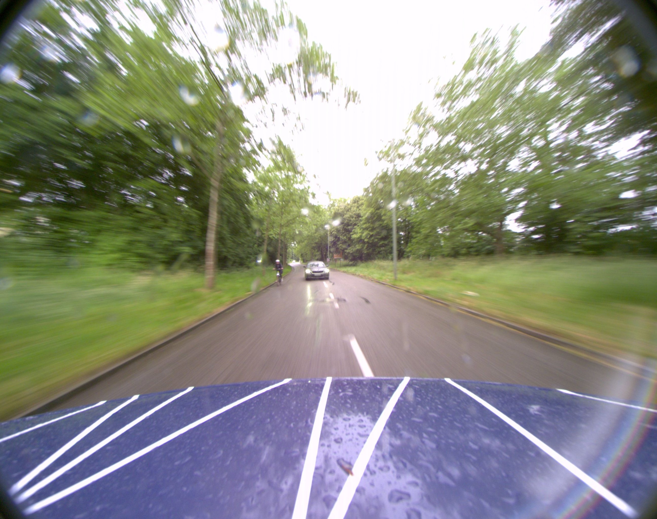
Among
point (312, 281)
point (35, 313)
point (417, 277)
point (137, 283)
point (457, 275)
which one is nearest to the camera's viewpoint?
point (35, 313)

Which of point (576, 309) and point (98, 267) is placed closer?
point (576, 309)

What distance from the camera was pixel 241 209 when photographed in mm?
21668

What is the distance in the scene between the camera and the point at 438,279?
13736mm

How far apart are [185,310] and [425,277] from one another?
1296 centimetres

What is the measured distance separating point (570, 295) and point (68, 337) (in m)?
12.3

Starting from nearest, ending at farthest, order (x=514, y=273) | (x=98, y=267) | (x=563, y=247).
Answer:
(x=98, y=267)
(x=514, y=273)
(x=563, y=247)

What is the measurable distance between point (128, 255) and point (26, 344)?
8.65 m

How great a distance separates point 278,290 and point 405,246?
2381 centimetres

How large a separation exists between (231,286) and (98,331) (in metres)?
8.17

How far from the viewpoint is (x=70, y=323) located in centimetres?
555

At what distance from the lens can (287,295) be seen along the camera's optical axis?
1140 centimetres

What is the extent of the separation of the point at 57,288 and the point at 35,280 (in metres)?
0.83

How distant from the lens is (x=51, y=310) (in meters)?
5.80

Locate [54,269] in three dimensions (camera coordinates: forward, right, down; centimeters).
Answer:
(768, -916, 25)

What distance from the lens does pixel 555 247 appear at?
899 inches

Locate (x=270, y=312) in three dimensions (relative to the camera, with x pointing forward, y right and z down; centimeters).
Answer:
(775, -200, 170)

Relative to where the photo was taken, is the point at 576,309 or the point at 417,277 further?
the point at 417,277

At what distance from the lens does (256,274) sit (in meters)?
20.4

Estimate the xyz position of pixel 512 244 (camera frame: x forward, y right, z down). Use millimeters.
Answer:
(27504, 21784, -2138)

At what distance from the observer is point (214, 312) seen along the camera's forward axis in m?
7.39

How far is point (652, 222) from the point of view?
17940mm

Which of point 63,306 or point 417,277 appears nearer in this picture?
point 63,306
